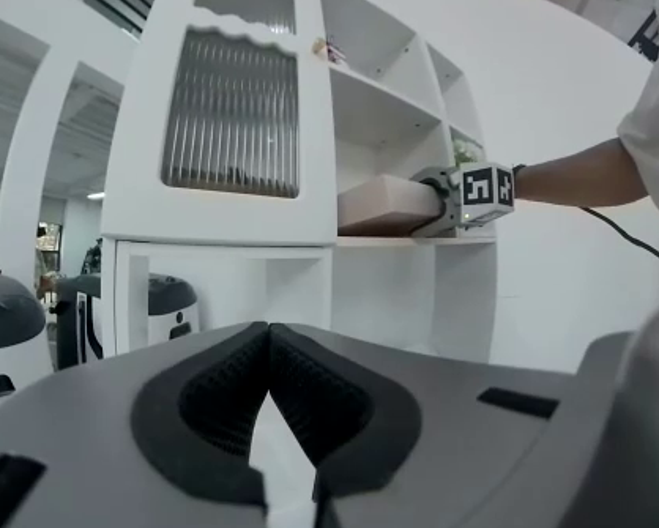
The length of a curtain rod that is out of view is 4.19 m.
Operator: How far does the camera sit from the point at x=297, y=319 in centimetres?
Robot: I'd estimate 41.9 cm.
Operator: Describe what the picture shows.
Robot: A person's arm with a hand-held gripper holds a pale box at an open shelf of a white cabinet, seen from above another gripper's dark jaws.
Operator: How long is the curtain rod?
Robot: The curtain rod is 4.19 m long.
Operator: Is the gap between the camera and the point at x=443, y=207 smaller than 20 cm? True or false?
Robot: False
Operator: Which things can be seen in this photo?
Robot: White cabinet, pale box, two grippers, person's arm, cube marker
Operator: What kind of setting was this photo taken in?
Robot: A bright indoor room with white walls
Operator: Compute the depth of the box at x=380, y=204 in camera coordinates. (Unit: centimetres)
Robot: It's 35.0 cm away.
